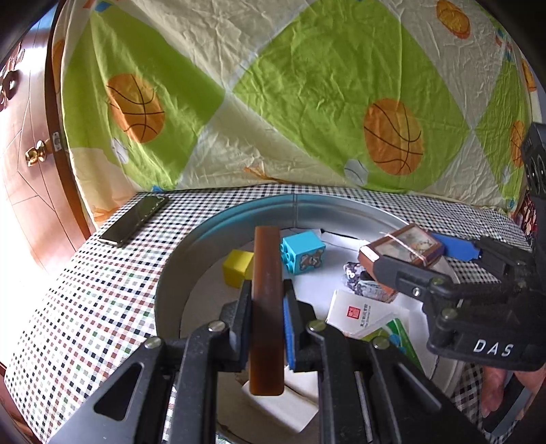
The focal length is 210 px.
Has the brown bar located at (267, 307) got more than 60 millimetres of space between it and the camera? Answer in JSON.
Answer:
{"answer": true}
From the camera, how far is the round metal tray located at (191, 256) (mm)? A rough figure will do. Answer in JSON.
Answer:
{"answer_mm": 201}
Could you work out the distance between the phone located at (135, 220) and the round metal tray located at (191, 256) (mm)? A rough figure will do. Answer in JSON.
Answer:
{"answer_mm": 211}
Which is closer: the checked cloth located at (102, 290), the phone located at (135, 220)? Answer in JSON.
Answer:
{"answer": "checked cloth"}
